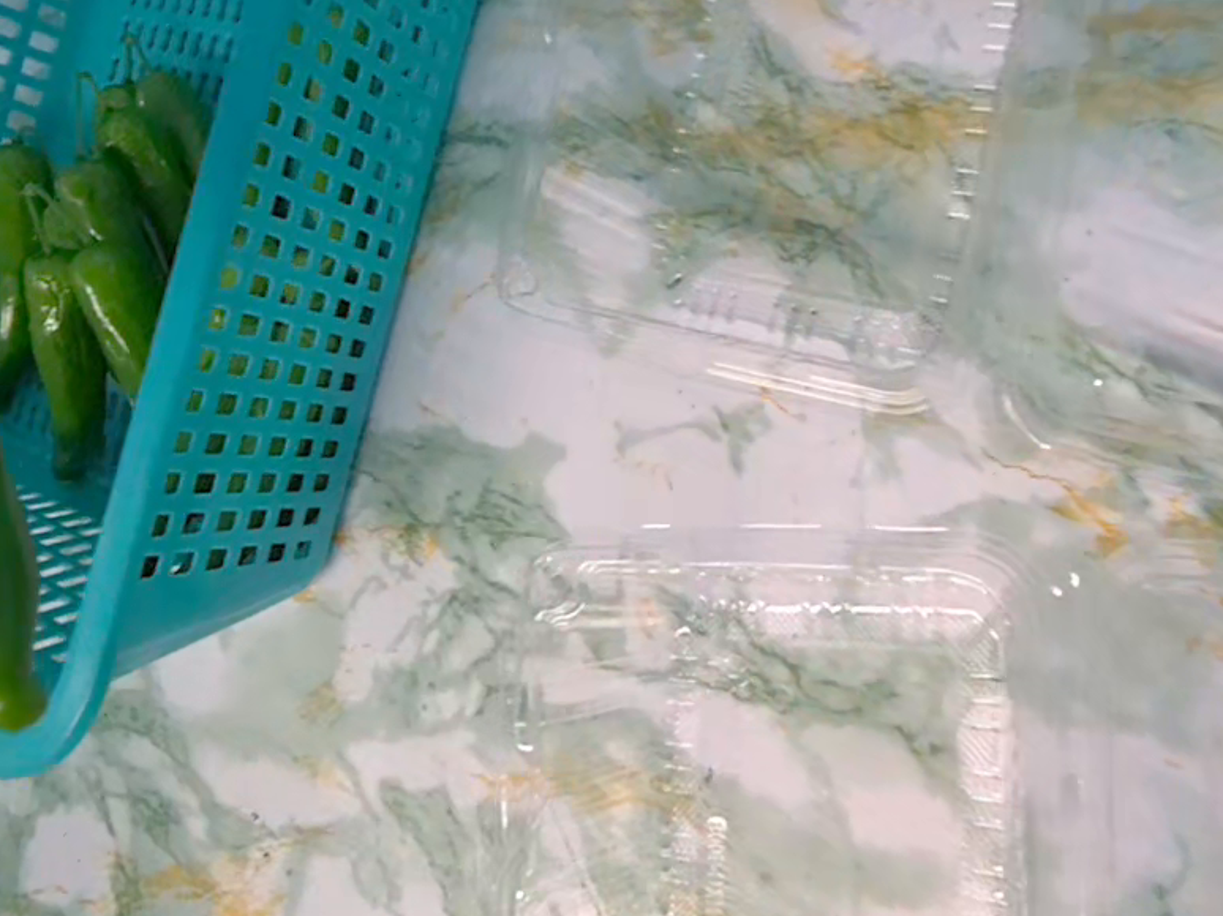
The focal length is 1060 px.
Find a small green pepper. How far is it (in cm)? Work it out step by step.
Location: (67, 354)
Edge pixels: (49, 251), (89, 472)
Span in pixels = sqrt((89 - 49)**2 + (472 - 251)**2) = 225 px
True span ~ 8.3 cm
Distance from the camera = focal length * true span / span in pixels = 1060 * 8.3 / 225 = 39.1 cm
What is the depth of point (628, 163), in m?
0.34
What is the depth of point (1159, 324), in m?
0.27
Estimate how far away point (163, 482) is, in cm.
27.1
